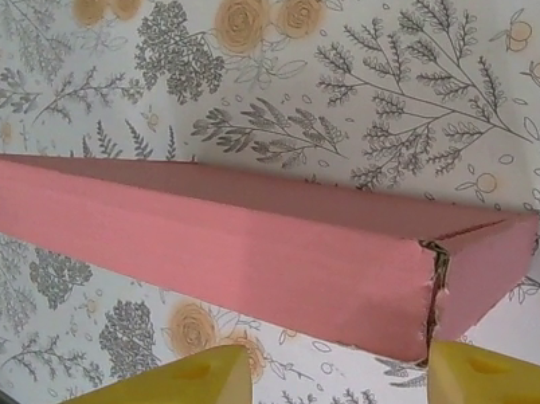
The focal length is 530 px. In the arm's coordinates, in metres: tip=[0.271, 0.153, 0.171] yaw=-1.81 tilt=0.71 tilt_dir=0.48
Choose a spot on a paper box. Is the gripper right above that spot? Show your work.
Paper box: pixel (380, 274)
Where the gripper would land: (404, 331)
Gap right in the image: about -0.005 m
Gap up in the image: about 0.012 m
Image right, in the arm's axes = (cos(yaw), sin(yaw)) = (cos(-1.81), sin(-1.81)) = (-0.237, -0.972)
Image up, in the arm's axes = (-sin(yaw), cos(yaw)) = (0.972, -0.237)
Move = gap right * image right + gap up * image up = -0.005 * (-0.237, -0.972) + 0.012 * (0.972, -0.237) = (0.013, 0.002) m
Target = tip + move = (0.271, 0.153) + (0.013, 0.002) = (0.284, 0.155) m
Distance to move = sqrt(0.013^2 + 0.002^2) = 0.013 m
Lined up (within 0.02 m)? 0.013 < 0.02, so yes
